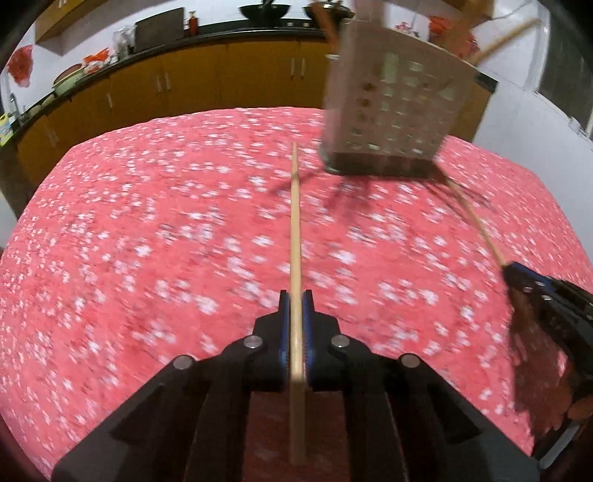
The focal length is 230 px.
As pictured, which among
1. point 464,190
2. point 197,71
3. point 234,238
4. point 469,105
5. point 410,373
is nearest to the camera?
point 410,373

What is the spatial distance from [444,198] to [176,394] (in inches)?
10.39

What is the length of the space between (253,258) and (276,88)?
1267 millimetres

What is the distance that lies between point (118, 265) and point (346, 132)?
21.2 centimetres

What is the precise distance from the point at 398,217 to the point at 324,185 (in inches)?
2.76

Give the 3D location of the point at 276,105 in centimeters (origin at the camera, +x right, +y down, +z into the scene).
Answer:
(-11.1, -79.6, 115.3)

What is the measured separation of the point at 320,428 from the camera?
8.7cm

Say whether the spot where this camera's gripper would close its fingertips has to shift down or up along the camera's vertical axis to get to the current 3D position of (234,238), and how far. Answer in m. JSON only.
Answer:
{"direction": "up", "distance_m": 0.037}

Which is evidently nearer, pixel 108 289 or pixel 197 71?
pixel 108 289

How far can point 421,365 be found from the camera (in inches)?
2.44

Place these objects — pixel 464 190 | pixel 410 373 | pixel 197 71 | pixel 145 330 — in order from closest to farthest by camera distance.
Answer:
pixel 410 373, pixel 145 330, pixel 464 190, pixel 197 71

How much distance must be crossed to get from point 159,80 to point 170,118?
108.0 centimetres

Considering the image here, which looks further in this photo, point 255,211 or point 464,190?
point 464,190

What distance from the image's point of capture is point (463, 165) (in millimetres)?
262

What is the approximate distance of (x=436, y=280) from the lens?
5.65 inches

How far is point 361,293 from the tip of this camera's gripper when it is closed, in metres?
0.041

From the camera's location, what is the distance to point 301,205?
17.8cm

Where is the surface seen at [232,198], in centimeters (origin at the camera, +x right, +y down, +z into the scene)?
(-5.2, -3.5, 17.8)

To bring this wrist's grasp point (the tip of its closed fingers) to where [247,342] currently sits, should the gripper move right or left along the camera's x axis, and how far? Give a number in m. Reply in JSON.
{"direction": "left", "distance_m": 0.018}

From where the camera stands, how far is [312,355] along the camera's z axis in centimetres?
7.4

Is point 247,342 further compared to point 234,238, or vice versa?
point 234,238

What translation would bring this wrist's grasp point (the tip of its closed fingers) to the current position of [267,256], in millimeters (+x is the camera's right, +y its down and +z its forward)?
(-18, -25, 17)

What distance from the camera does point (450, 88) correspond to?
13.1 cm

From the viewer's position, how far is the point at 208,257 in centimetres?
14.4

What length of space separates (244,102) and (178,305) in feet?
4.309

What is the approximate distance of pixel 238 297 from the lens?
0.129 m

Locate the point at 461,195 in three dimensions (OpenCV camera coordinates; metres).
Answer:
(0.195, -0.055, 0.212)
